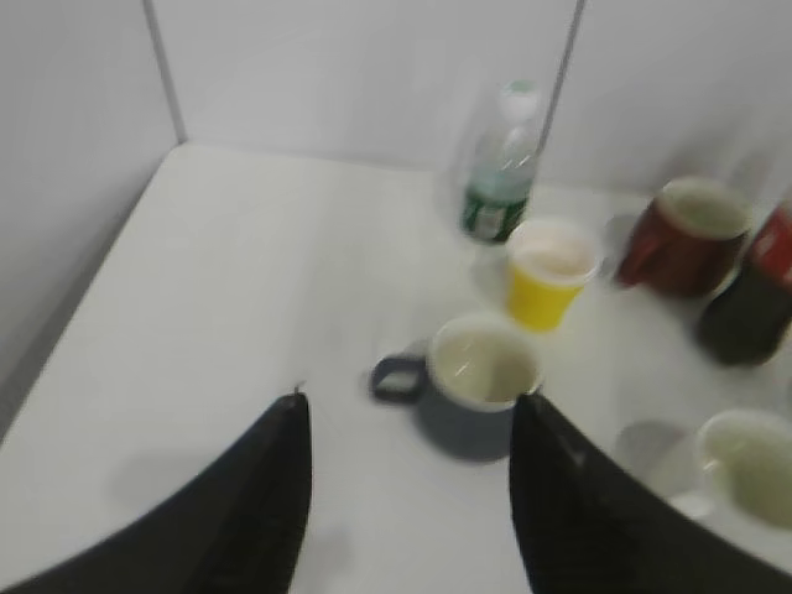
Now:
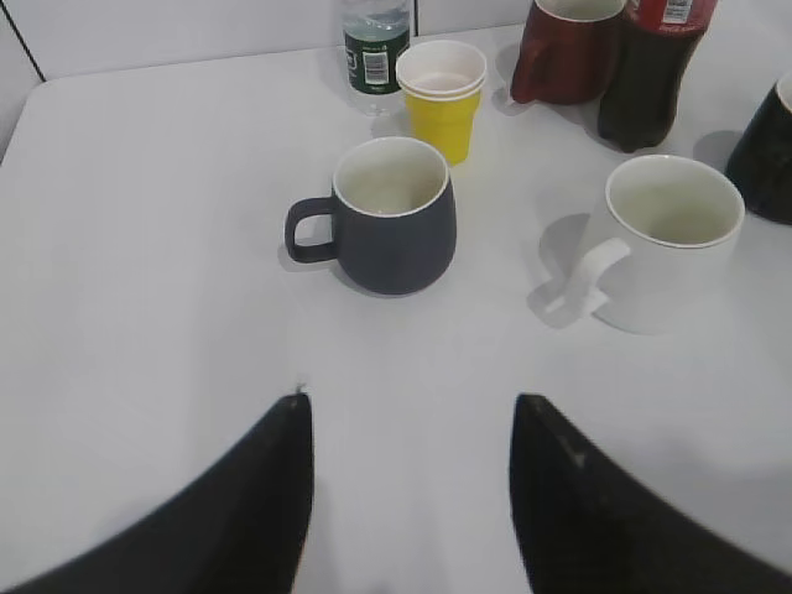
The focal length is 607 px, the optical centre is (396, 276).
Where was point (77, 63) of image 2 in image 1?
[218, 136]
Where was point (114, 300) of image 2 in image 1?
[198, 394]
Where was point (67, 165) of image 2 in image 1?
[187, 238]
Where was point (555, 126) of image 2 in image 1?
[653, 316]
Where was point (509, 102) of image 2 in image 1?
[613, 274]
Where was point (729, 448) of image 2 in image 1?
out of view
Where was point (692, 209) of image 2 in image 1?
[780, 474]
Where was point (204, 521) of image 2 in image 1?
on the gripper
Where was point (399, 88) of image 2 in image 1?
[507, 241]
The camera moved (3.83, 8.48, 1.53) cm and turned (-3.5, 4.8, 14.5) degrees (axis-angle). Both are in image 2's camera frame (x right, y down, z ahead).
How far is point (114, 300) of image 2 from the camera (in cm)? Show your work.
In image 1: (198, 394)
Lens distortion: small
With the camera's turn undone = (198, 394) rotated by (3.5, -4.8, -14.5) degrees = (176, 412)
Disparity in y = 412 - 300 = 112 px
Pixels from centre = 412 - 276 = 136 px
Depth = (focal length * move down - pixels from centre * move ahead) / disparity = (607 * 8.48 - 136 * 1.53) / 112 = (5147.36 - 208.08) / 112 = 4939.28 / 112 = 44.1 cm
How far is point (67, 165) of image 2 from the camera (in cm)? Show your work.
In image 1: (187, 238)
Lens distortion: small
With the camera's turn undone = (187, 238) rotated by (3.5, -4.8, -14.5) degrees = (120, 261)
Disparity in y = 261 - 165 = 96 px
Pixels from centre = 261 - 276 = -15 px
Depth = (focal length * move down - pixels from centre * move ahead) / disparity = (607 * 8.48 - (-15) * 1.53) / 96 = (5147.36 - (-22.95)) / 96 = 5170.31 / 96 = 53.9 cm
